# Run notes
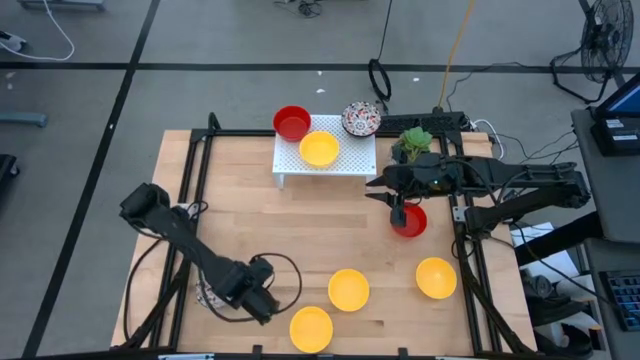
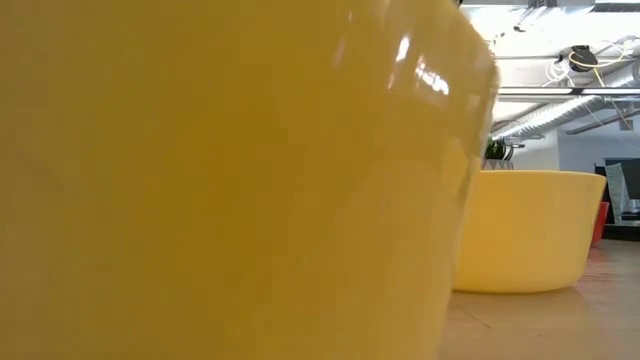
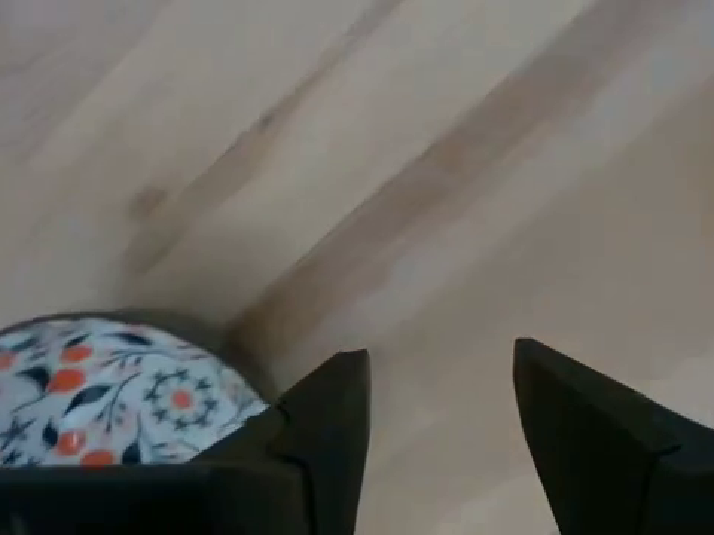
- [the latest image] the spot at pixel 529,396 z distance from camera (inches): 3.7
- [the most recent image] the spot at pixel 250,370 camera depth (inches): 8.4
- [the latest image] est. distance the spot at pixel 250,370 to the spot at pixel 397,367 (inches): 2.5
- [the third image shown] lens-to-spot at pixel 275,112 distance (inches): 6.9
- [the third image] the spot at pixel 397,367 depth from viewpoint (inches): 8.1
